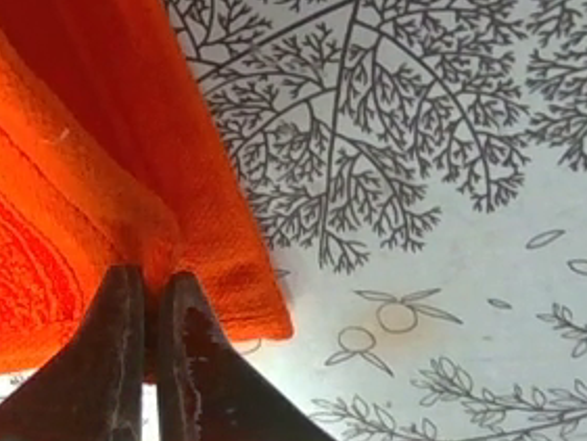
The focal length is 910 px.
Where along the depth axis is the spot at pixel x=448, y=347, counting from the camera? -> 16.2 centimeters
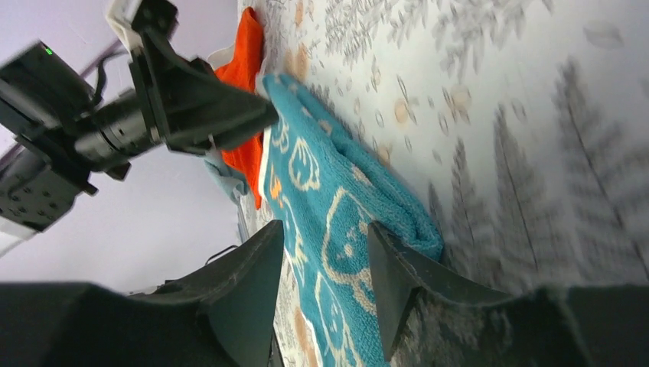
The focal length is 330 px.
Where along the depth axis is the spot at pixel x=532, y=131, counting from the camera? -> 8.0 centimeters
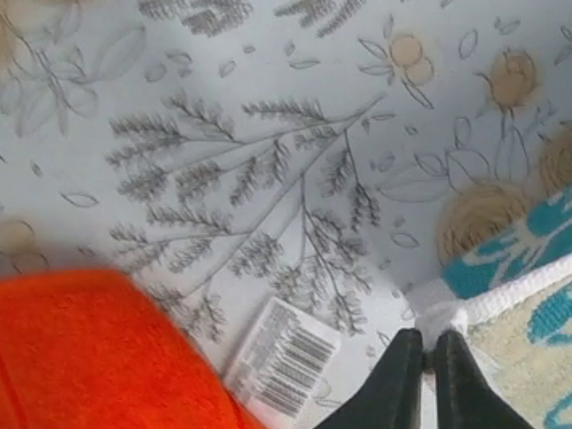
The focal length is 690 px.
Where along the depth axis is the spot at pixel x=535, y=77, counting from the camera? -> 23.1 centimeters
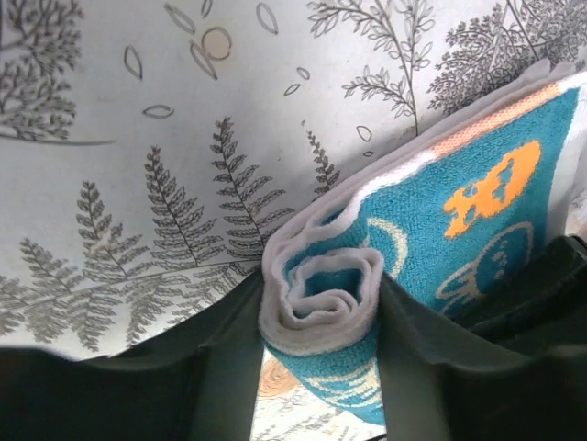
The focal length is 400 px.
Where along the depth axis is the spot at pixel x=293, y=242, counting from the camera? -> 13.3 centimeters
